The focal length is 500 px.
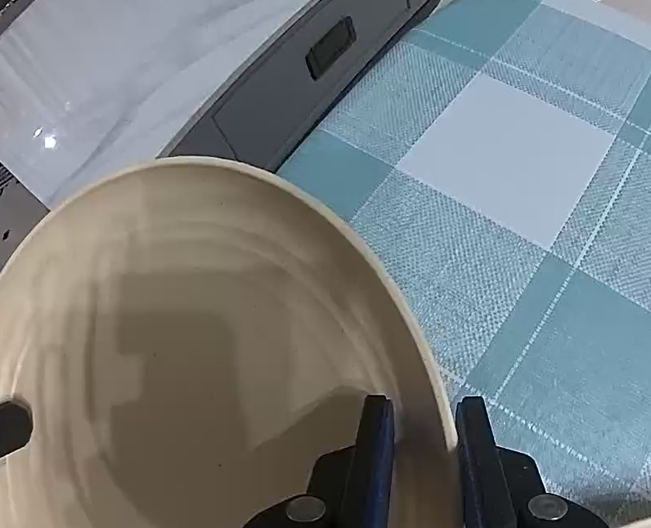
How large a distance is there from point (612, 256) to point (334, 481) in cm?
14.5

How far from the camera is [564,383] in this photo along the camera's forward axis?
158 mm

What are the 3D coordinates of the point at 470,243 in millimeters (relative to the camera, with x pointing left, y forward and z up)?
(-56, 190, 8)

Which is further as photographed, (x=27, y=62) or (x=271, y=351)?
(x=27, y=62)

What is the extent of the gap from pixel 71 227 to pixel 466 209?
154mm

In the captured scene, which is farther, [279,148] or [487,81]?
[279,148]

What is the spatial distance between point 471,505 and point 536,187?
148 mm

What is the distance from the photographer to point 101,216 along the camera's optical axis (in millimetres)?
169

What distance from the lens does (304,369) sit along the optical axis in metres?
0.147

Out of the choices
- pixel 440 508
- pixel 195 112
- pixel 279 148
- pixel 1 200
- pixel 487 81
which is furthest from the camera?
pixel 1 200

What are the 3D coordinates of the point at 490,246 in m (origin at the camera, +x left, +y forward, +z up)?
(-0.063, 0.187, 0.007)

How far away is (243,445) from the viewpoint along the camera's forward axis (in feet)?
0.480

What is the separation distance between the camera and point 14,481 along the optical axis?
15.5 cm

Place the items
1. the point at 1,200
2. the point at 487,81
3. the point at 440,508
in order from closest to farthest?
the point at 440,508, the point at 487,81, the point at 1,200

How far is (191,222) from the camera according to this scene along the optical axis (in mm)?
163

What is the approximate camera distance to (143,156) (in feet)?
1.255

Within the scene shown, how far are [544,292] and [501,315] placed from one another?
0.019m

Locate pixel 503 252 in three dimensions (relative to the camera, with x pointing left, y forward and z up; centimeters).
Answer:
(-6.8, 18.5, 0.5)

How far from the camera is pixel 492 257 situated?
0.185m

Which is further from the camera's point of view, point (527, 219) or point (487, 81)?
point (487, 81)

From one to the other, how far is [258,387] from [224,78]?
321mm

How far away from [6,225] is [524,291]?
1.111 metres

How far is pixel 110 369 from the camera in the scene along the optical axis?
0.552 feet
